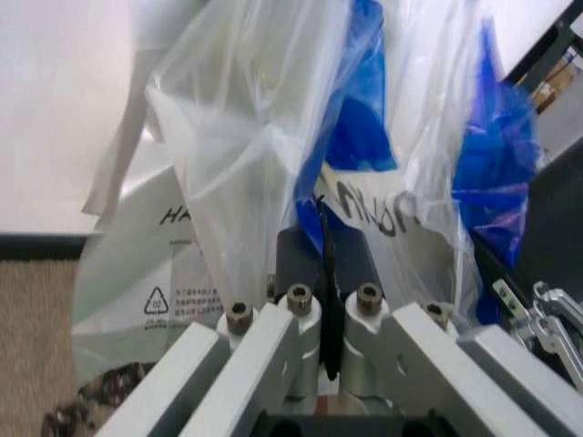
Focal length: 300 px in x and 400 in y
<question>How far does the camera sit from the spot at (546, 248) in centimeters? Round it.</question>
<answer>about 62 cm</answer>
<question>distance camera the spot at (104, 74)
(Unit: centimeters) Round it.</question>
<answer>about 33 cm</answer>
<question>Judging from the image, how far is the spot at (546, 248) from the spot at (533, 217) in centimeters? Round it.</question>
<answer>about 6 cm</answer>
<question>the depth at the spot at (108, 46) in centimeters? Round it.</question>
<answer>about 31 cm</answer>
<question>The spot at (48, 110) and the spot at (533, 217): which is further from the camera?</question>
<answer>the spot at (533, 217)</answer>
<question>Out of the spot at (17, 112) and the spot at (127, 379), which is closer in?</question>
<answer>the spot at (17, 112)</answer>
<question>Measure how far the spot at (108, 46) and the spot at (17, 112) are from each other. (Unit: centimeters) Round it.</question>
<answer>about 12 cm</answer>
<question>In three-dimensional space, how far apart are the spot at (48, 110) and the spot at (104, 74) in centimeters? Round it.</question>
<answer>about 7 cm</answer>
